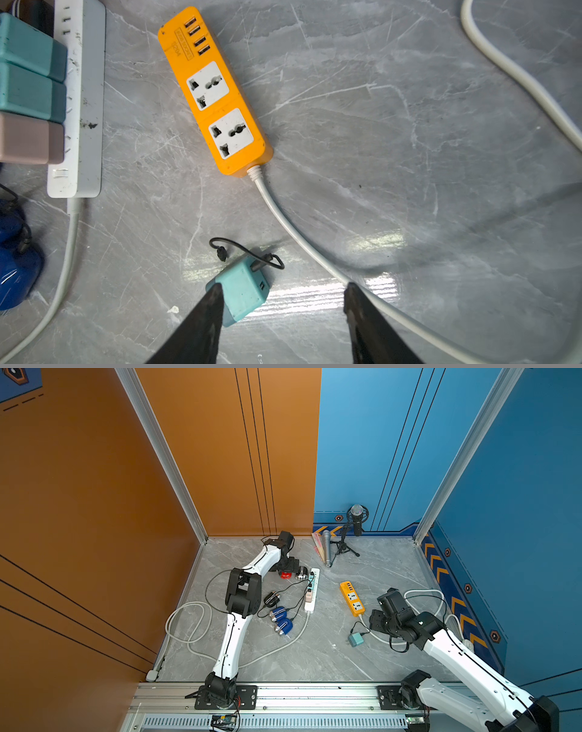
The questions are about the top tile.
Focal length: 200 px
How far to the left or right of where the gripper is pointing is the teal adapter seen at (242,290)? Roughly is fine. 4 centimeters to the left
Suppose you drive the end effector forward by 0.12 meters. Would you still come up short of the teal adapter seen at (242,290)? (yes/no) no
